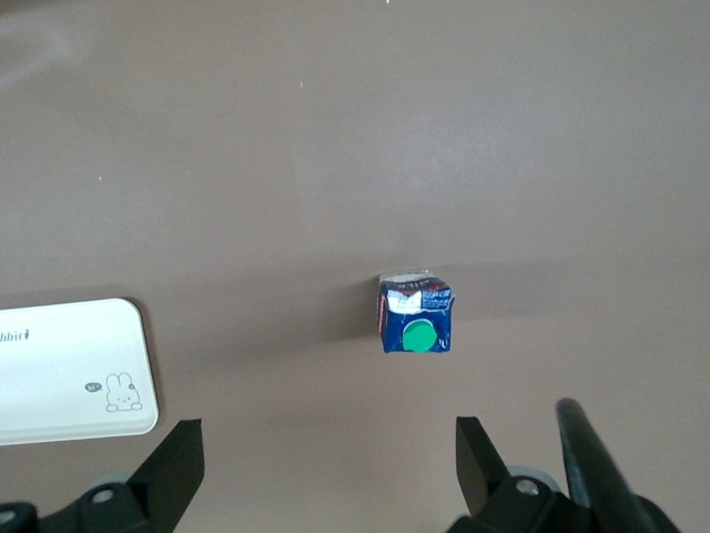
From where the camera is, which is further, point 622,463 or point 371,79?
point 622,463

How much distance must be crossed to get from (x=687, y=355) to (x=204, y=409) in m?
0.722

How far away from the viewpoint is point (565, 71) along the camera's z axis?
566 millimetres

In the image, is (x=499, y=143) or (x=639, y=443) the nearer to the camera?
(x=499, y=143)

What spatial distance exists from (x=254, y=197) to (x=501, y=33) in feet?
1.317

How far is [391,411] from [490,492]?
559 mm

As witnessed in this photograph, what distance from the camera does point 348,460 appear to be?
2.190 feet

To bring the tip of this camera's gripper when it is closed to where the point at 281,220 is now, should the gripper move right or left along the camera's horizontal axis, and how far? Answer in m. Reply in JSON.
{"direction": "left", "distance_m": 0.099}

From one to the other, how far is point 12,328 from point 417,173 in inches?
26.15

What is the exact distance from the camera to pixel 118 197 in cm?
63.0

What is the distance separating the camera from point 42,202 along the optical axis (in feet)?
2.091

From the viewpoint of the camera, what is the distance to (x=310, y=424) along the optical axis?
2.174 feet

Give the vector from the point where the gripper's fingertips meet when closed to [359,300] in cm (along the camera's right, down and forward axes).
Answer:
(1.4, -1.3, 46.5)

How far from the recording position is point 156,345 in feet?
2.161

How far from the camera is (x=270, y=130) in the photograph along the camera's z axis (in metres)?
0.602

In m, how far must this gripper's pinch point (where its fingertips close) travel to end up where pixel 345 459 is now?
0.557

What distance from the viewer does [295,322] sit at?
0.640m

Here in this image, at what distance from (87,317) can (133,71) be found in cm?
36.9

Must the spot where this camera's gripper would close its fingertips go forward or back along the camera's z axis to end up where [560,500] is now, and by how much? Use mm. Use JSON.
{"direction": "back", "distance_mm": 60}

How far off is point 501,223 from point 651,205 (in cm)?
20.4

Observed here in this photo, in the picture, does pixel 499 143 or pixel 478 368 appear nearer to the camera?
pixel 499 143

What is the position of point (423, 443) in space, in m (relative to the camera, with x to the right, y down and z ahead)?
(0.100, 0.269, 0.656)

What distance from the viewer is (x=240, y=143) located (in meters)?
0.607

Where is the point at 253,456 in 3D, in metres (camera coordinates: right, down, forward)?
(-0.165, 0.299, 0.677)

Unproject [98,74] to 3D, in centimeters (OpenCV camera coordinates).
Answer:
(-37.0, -27.5, 60.5)
